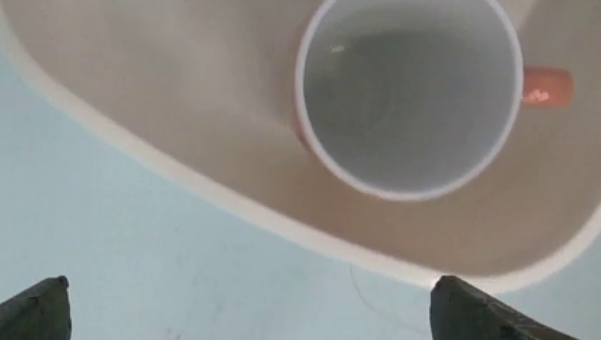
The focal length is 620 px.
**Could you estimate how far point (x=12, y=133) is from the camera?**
I'd say 0.302 metres.

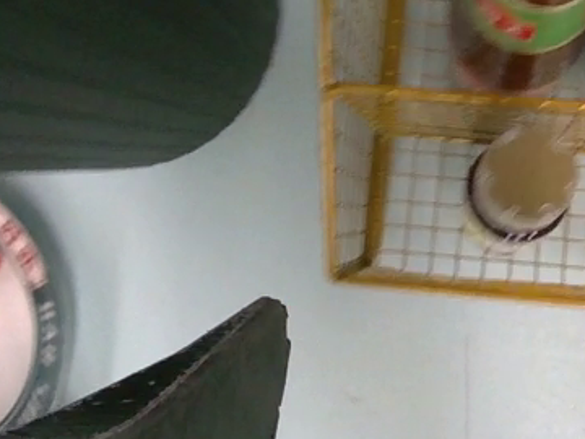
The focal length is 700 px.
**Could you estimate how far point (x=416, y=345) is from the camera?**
I'd say 0.385 metres.

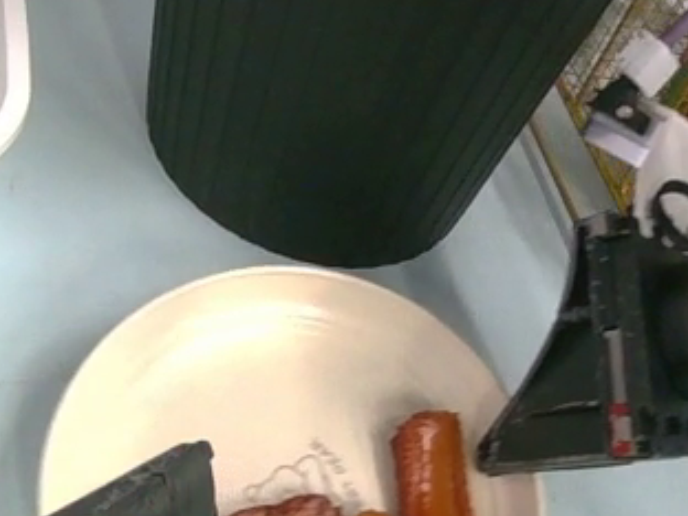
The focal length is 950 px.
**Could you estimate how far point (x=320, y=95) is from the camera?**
I'd say 0.419 metres.

